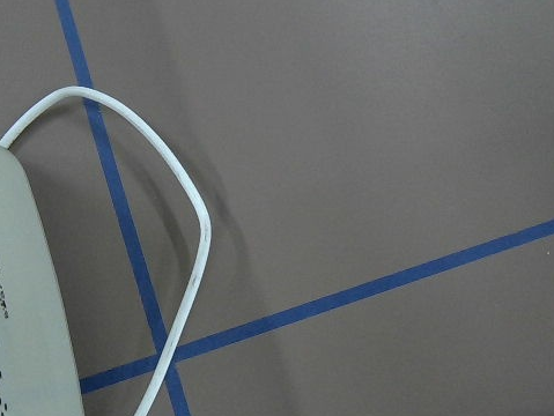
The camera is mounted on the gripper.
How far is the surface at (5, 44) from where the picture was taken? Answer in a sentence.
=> The picture puts the surface at (5, 44) at a depth of 400 mm.
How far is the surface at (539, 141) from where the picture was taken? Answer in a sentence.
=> The picture puts the surface at (539, 141) at a depth of 427 mm.
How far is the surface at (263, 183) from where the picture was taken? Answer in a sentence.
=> The picture puts the surface at (263, 183) at a depth of 399 mm.
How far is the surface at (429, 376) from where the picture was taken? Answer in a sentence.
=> The picture puts the surface at (429, 376) at a depth of 382 mm.
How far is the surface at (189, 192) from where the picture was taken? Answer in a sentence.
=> The picture puts the surface at (189, 192) at a depth of 365 mm.
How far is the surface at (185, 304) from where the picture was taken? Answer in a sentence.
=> The picture puts the surface at (185, 304) at a depth of 355 mm.
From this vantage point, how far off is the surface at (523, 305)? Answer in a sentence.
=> The surface at (523, 305) is at a depth of 399 mm.
